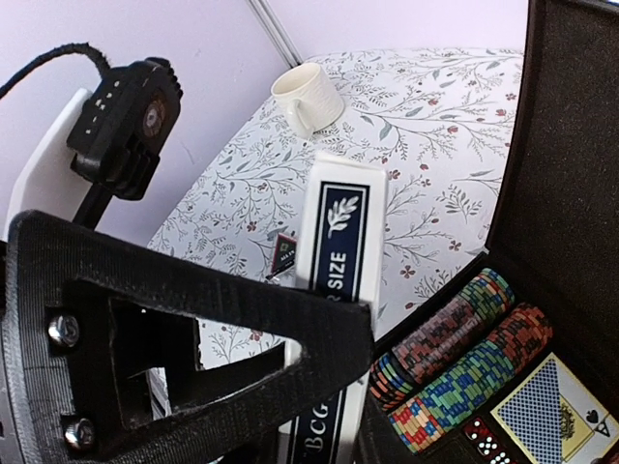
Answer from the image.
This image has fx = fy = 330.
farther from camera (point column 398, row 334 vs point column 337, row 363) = point column 398, row 334
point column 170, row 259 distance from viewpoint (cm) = 6.0
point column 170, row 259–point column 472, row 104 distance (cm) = 46.1
